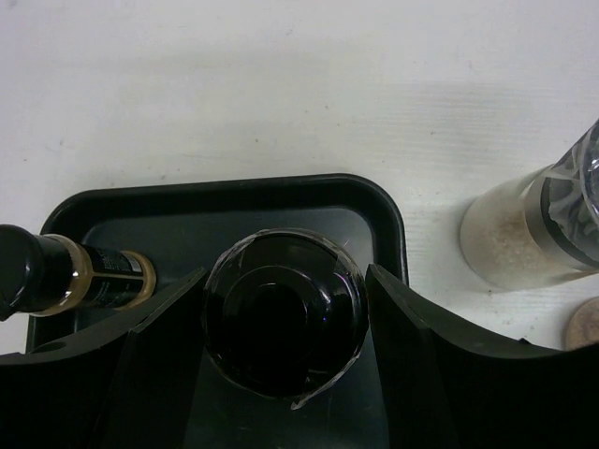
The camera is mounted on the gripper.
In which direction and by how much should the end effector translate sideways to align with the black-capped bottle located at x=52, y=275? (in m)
0.11 m left

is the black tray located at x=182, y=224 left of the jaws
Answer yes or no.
yes

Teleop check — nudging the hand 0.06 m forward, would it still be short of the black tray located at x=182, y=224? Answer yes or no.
yes

